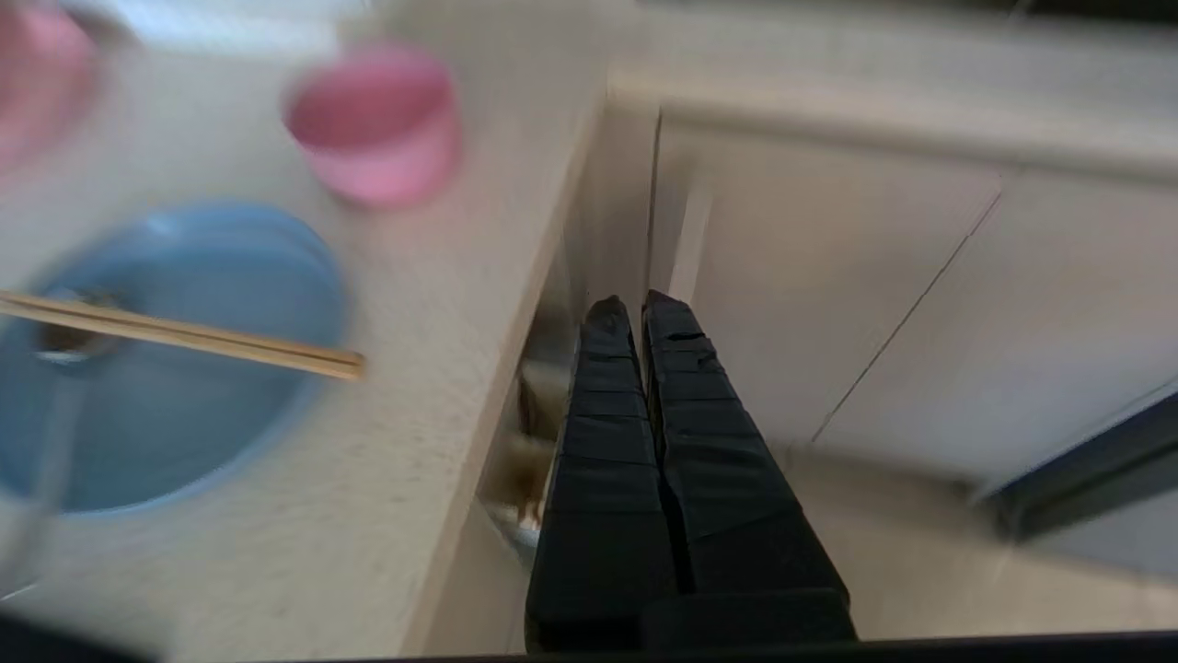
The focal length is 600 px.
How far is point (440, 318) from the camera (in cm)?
38.1
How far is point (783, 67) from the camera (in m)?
0.50
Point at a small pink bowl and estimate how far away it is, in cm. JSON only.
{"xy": [374, 125], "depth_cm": 45.4}
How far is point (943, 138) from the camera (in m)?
0.48
